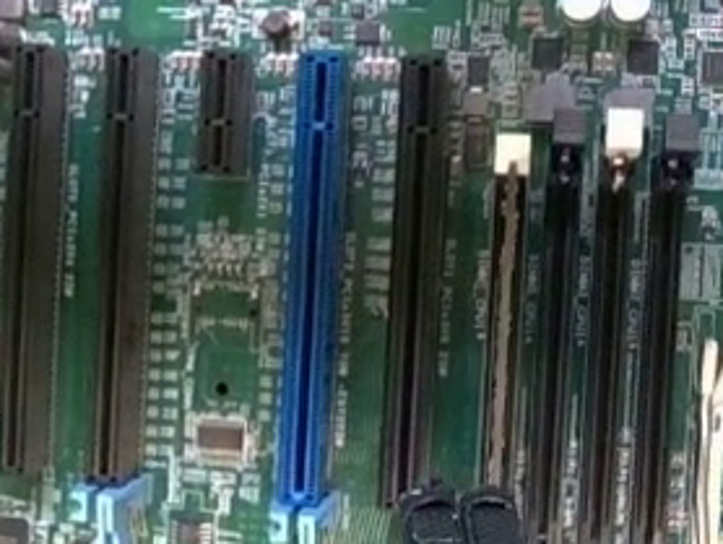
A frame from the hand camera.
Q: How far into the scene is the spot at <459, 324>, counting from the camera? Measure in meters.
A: 0.208 m
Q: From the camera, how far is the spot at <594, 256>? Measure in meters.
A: 0.202 m
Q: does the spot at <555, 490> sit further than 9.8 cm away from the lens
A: yes
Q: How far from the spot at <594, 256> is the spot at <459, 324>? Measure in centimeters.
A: 3.0 cm
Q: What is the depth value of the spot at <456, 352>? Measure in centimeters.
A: 20.9 cm
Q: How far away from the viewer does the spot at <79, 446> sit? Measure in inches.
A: 8.7 in
